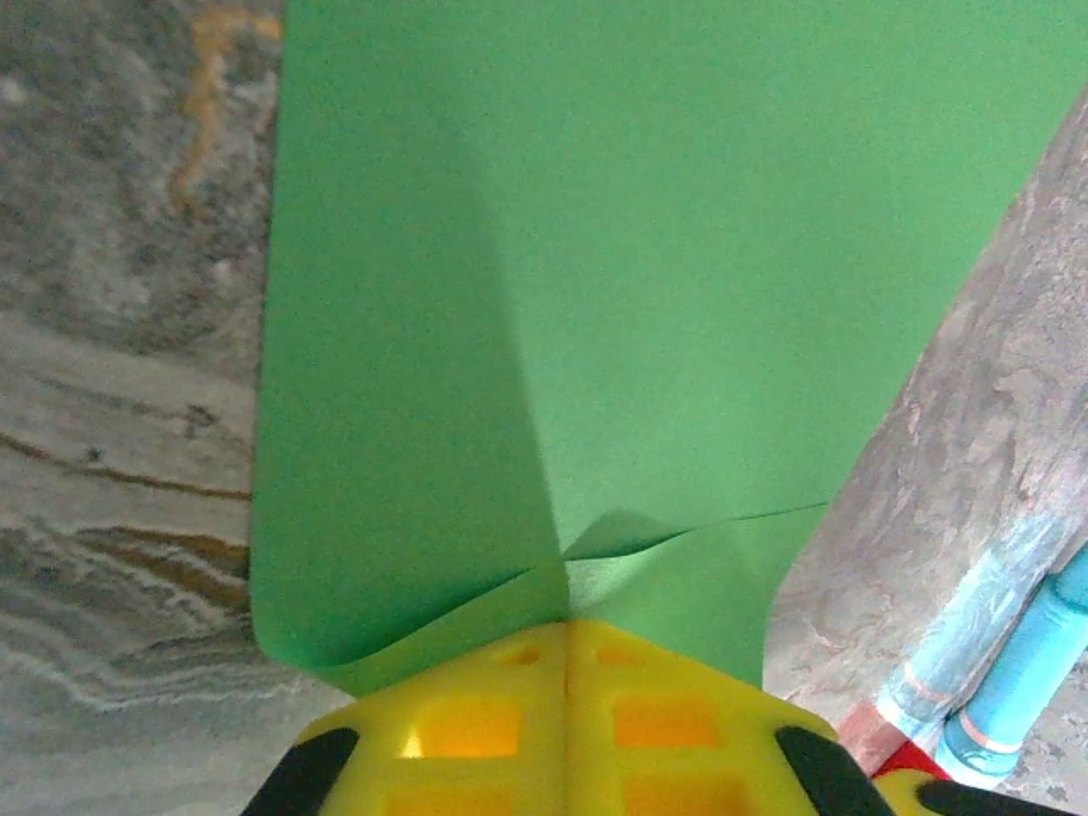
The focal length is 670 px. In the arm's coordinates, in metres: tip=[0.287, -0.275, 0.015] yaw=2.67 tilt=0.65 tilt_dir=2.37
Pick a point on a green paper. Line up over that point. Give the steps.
Green paper: pixel (621, 262)
Where the gripper would land: (554, 651)
Error right in the picture ≈ 0.007 m
Error up in the picture ≈ 0.057 m
Picture right, in the arm's axes = (cos(yaw), sin(yaw)) = (cos(2.67), sin(2.67)) = (-0.891, 0.454)
Picture up, in the arm's axes = (-sin(yaw), cos(yaw)) = (-0.454, -0.891)
Move = error right × picture right + error up × picture up = 0.007 × (-0.891, 0.454) + 0.057 × (-0.454, -0.891) = (-0.032, -0.048) m
Goal = tip + move = (0.287, -0.275) + (-0.032, -0.048) = (0.255, -0.323) m
Distance to move = √((-0.032)² + (-0.048)²) = 0.058 m
Lined up to begin with (within 0.02 m)? 0.058 ≥ 0.02, so no
